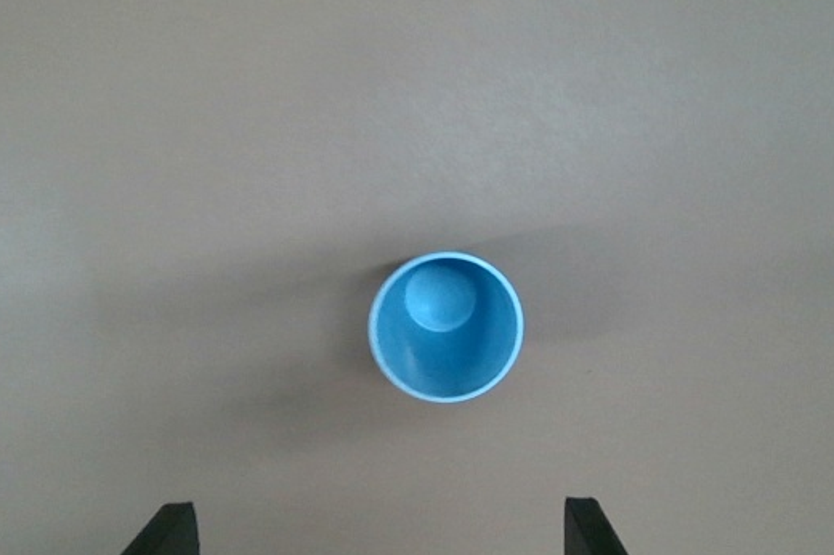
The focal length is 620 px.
1. The small light-blue plastic cup located at column 445, row 318: lateral and vertical shift needed to align the TCP? Measure in cm. Reply in plain English.
Lining up the fingers on the small light-blue plastic cup located at column 445, row 318 means moving them 3 cm right and 1 cm up.
2. If the hand keeps moving straight where it points, how far until the fingertips are level with the small light-blue plastic cup located at column 445, row 318? Measure in cm. Reply in plain English.
For the fingertips to be even with the small light-blue plastic cup located at column 445, row 318, the arm must advance 27 cm.
